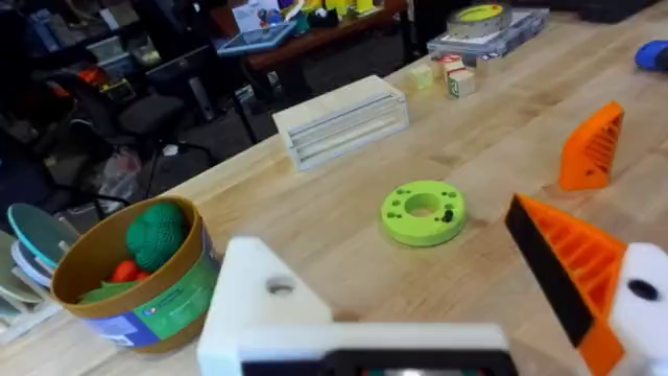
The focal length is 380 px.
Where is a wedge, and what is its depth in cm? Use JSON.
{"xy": [591, 146], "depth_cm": 35.7}
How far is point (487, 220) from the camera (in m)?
0.391
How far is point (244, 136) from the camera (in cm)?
281.4
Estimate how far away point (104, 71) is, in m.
3.116
